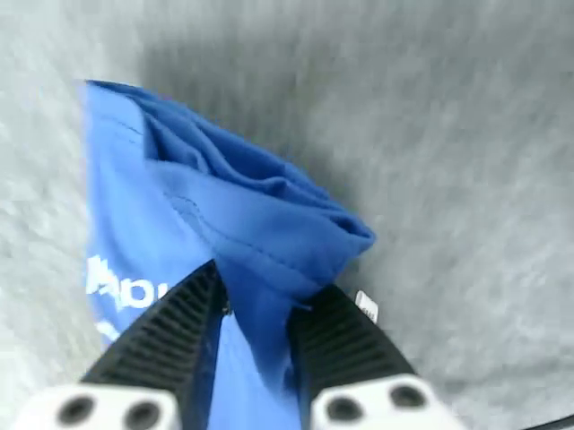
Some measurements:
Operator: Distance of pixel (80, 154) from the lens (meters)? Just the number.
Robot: 0.198
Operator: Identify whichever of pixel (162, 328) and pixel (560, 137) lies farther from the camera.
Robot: pixel (560, 137)
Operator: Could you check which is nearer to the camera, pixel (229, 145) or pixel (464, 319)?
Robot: pixel (229, 145)
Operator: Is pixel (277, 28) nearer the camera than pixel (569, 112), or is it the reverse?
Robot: pixel (569, 112)
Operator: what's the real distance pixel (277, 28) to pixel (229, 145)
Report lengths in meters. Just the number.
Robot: 0.052
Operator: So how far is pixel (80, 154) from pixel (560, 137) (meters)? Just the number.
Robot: 0.200
